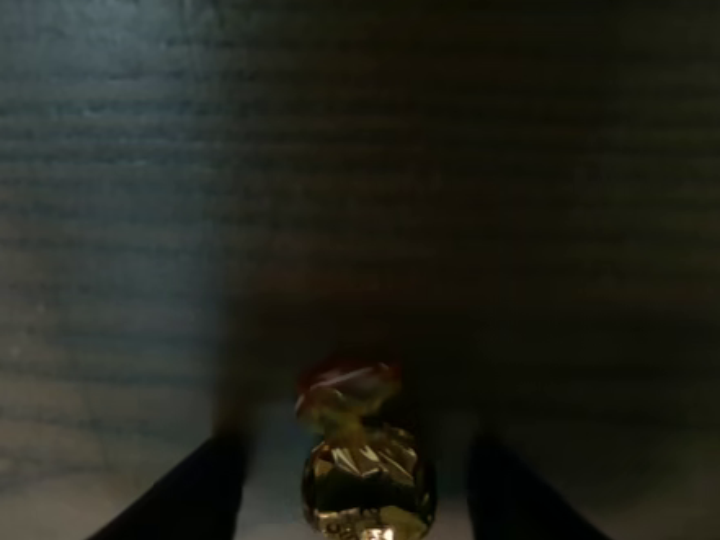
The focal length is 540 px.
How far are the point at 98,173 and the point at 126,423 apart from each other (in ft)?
0.15

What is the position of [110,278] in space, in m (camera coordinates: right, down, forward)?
(-0.038, 0.001, 0.081)

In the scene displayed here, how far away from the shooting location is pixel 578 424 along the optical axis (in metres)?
0.09

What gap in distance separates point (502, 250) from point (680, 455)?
0.179 ft

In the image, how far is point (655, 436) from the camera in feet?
0.30

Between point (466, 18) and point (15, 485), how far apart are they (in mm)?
115

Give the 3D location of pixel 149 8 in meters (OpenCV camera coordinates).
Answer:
(-0.025, -0.031, 0.064)

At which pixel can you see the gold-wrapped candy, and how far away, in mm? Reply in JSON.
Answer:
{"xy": [366, 482], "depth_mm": 83}

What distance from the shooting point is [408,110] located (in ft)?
0.22

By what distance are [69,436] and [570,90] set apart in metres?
0.10

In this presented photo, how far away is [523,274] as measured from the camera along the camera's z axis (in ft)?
0.26

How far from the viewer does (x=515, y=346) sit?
3.32 inches

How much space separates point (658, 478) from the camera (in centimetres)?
9.7

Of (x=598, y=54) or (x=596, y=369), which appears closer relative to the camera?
(x=598, y=54)

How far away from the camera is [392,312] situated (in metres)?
0.08

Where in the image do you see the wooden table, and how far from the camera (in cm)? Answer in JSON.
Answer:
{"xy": [38, 172], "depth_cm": 7.3}

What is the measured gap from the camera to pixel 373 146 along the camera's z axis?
0.07 metres

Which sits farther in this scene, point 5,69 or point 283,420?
point 283,420
